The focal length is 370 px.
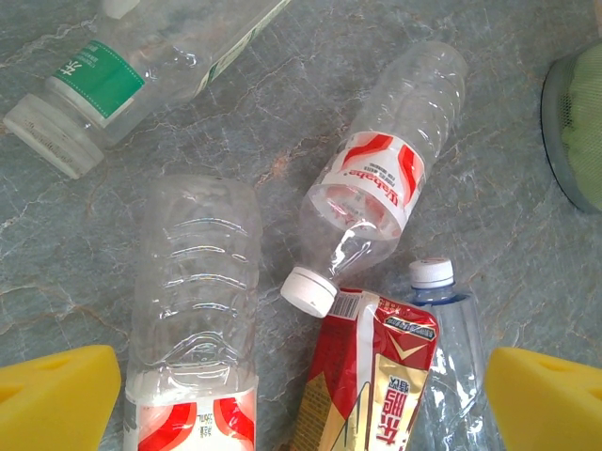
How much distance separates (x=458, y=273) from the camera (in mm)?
347

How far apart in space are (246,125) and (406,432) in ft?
0.727

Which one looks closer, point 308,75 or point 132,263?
point 132,263

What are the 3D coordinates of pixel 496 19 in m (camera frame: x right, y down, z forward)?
(0.225, -0.234, 0.413)

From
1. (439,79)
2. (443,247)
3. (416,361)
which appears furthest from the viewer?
(443,247)

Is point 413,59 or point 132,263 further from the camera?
point 413,59

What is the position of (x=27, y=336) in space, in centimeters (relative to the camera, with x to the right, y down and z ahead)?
(-13.8, 5.7, 18.8)

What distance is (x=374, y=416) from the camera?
0.705 ft

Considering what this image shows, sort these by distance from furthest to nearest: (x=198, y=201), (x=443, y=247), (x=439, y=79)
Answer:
(x=443, y=247) > (x=439, y=79) > (x=198, y=201)

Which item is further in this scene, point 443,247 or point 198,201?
point 443,247

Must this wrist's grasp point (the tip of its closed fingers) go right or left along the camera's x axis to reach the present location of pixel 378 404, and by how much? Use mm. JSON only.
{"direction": "right", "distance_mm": 47}

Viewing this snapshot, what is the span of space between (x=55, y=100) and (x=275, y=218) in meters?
0.143

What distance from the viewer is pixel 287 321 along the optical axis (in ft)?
0.849

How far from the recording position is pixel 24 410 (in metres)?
0.064

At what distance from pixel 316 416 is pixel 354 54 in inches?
10.81

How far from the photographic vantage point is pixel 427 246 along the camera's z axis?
0.331 m

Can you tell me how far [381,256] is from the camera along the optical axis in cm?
23.8

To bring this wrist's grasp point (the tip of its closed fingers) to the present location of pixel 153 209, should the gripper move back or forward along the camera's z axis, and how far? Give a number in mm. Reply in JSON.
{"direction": "forward", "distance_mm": 92}

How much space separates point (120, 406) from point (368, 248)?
0.171 meters

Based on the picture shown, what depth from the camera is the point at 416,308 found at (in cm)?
23.6

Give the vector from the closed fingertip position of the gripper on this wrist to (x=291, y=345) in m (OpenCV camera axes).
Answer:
(-0.005, 0.049, 0.165)

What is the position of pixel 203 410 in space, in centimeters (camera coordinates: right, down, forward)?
(-4.3, 8.5, 17.0)

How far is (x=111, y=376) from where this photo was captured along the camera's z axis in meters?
0.092

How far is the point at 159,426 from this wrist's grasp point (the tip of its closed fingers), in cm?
10.8

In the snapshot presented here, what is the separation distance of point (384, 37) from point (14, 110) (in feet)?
0.937

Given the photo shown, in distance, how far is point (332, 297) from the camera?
0.734ft

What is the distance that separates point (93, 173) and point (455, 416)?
1.023 feet
